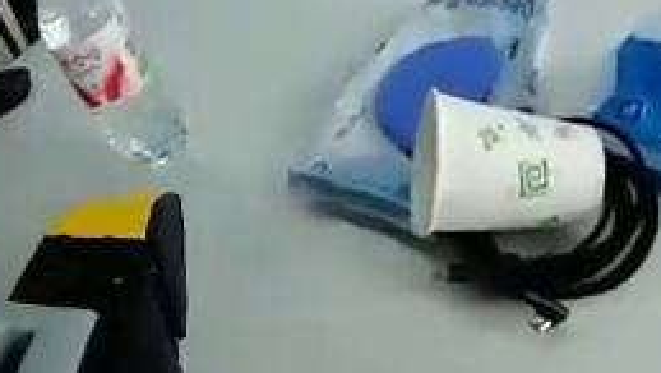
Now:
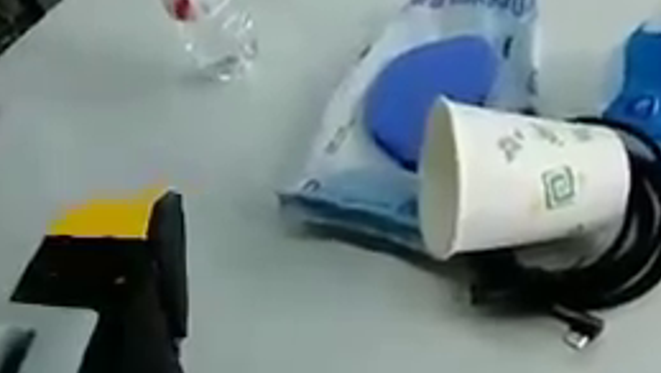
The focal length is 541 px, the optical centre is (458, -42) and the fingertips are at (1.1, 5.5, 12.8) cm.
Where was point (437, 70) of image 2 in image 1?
[445, 67]
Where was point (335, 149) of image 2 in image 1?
[345, 134]
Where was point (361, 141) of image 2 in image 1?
[369, 129]
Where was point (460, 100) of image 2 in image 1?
[457, 95]
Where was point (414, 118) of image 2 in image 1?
[415, 109]
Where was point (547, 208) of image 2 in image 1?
[521, 196]
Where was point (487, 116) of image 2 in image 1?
[476, 109]
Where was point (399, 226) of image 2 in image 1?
[394, 207]
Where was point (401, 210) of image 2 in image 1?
[398, 194]
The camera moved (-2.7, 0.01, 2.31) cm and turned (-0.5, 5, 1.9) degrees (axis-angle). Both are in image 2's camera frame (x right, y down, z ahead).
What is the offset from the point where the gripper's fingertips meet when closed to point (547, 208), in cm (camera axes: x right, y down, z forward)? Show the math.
In image 1: (521, 196)
Lens distortion: noticeable, but triangulation still works here
Corrected for the turn = (521, 196) rotated by (0.5, -5, -1.9) degrees = (481, 187)
Parallax in x = 481 - 547 = -66 px
Pixels from centre = 481 - 458 = 23 px
Depth = (focal length · move right - pixels from centre · move ahead) / parallax = (541 · (-2.7) - 23 · 2.31) / (-66) = (-1460.7 - 53.13) / (-66) = -1513.83 / (-66) = 22.9 cm
Right of the camera ≈ 4.1 cm
Down from the camera ≈ 11.5 cm
Offset = (right, down, depth) - fingertips = (4.1, 11.5, 22.9) - (1.1, 5.5, 12.8) = (3.0, 6.0, 10.1) cm
Would closing now pinch that exact spot? no
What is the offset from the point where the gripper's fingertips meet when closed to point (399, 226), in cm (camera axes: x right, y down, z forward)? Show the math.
In image 1: (394, 207)
Lens distortion: noticeable, but triangulation still works here
Corrected for the turn = (394, 207) rotated by (0.5, -5, -1.9) degrees = (354, 207)
Parallax in x = 354 - 399 = -45 px
Pixels from centre = 354 - 458 = -104 px
Depth = (focal length · move right - pixels from centre · move ahead) / parallax = (541 · (-2.7) - (-104) · 2.31) / (-45) = (-1460.7 - (-240.24)) / (-45) = -1220.46 / (-45) = 27.1 cm
Right of the camera ≈ -3.3 cm
Down from the camera ≈ 14.7 cm
Offset = (right, down, depth) - fingertips = (-3.3, 14.7, 27.1) - (1.1, 5.5, 12.8) = (-4.4, 9.2, 14.3) cm
Would closing now pinch that exact spot? no
